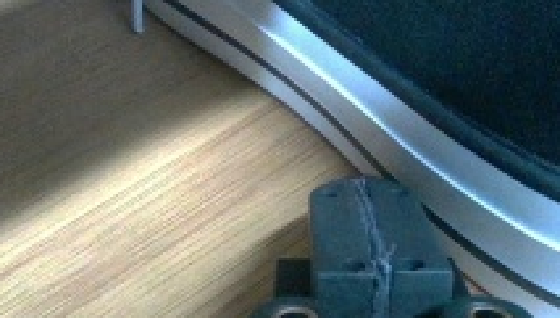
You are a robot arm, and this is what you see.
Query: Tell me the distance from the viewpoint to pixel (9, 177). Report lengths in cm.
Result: 13.4cm.
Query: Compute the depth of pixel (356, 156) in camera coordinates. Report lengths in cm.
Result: 12.5cm.
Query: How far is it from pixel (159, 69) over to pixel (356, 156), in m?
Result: 0.059m.
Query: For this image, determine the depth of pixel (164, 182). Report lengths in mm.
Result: 129mm.
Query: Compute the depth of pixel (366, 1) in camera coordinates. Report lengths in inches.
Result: 4.5in.
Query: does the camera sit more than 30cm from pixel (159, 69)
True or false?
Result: False.
